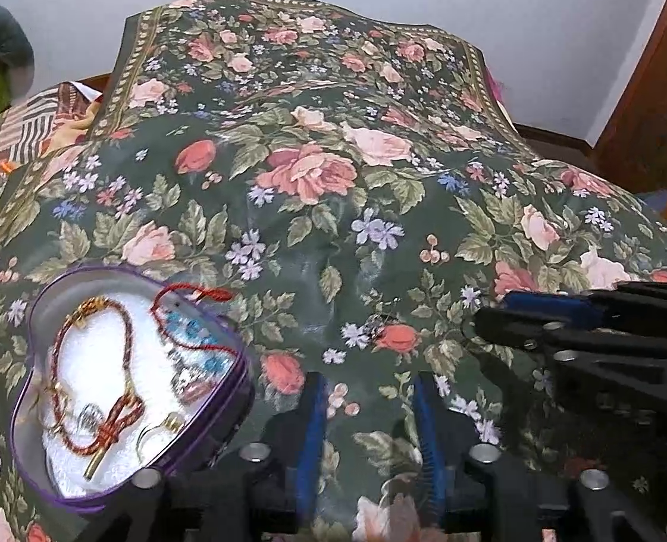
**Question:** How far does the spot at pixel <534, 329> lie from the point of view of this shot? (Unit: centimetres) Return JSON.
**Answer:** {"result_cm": 13.6}

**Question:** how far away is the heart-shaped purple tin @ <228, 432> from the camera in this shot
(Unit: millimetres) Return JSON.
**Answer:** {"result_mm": 129}

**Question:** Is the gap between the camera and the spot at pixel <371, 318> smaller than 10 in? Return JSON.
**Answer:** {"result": true}

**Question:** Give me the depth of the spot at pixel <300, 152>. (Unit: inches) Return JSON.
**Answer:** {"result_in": 9.1}

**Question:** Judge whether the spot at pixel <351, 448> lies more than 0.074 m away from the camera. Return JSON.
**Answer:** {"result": true}

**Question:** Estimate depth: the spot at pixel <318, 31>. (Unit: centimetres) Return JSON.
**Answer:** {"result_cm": 59.3}

